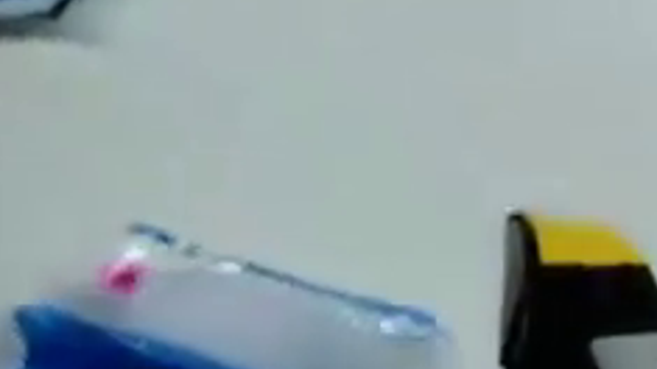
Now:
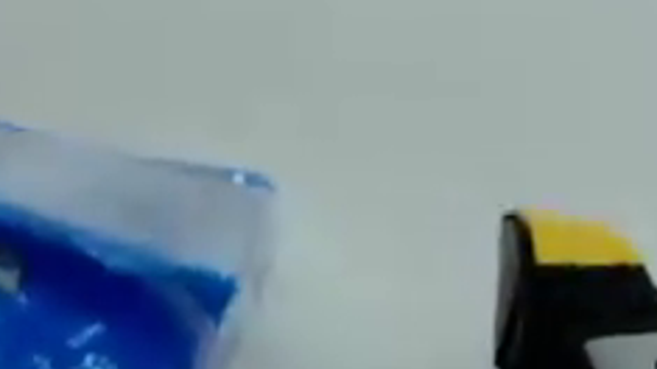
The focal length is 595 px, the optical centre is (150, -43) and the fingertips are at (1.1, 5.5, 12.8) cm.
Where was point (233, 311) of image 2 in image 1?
out of view
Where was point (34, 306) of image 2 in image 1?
out of view
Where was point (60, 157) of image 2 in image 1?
[219, 289]
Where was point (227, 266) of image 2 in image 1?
out of view
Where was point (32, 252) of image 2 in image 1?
out of view
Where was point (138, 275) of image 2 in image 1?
out of view
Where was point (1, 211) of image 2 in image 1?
[163, 351]
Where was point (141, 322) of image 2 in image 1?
out of view
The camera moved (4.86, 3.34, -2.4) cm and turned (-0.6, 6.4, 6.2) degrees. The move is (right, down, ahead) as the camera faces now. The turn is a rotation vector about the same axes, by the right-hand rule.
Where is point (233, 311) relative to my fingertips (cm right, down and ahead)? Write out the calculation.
Same point in image 1: out of view, so can't triangulate
Depth ≈ 13.6 cm
Right of the camera ≈ 2.2 cm
Down from the camera ≈ 9.4 cm
From the fingertips = (right, down, depth) - fingertips = (2.2, 9.4, 13.6) - (1.1, 5.5, 12.8) = (1.1, 3.9, 0.8) cm
If I closed now, would that point be between the fingertips? no
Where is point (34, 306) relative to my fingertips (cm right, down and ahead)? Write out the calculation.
Same point in image 1: out of view, so can't triangulate
Depth ≈ 17.0 cm
Right of the camera ≈ -3.8 cm
Down from the camera ≈ 11.6 cm
From the fingertips = (right, down, depth) - fingertips = (-3.8, 11.6, 17.0) - (1.1, 5.5, 12.8) = (-4.9, 6.1, 4.2) cm
If I closed now, would that point be between the fingertips? no
